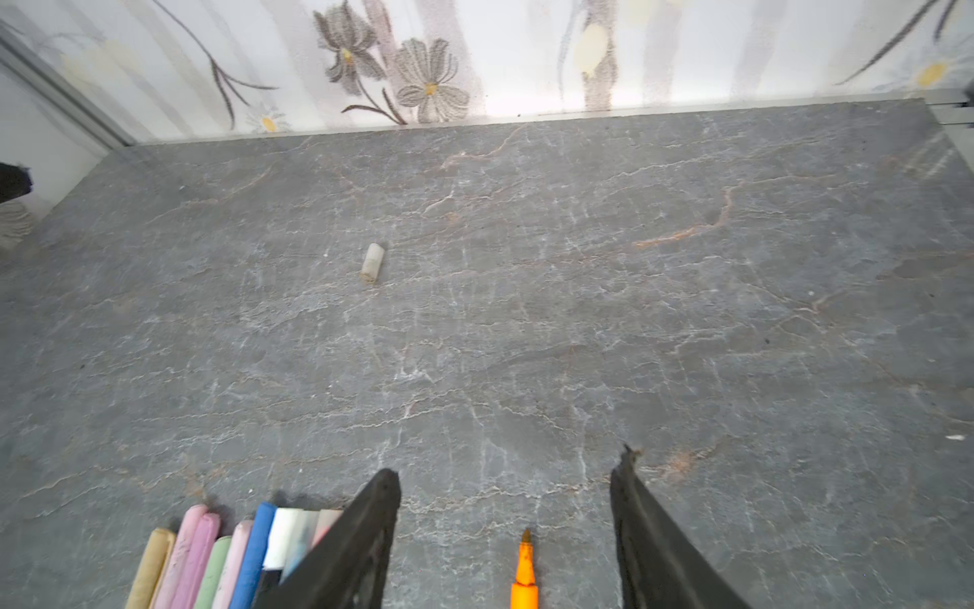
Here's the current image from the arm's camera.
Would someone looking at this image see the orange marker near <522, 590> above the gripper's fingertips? no
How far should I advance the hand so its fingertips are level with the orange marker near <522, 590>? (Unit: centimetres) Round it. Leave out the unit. 4
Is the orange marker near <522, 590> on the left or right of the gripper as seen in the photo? right
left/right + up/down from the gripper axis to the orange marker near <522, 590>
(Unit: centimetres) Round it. 1 right, 14 down
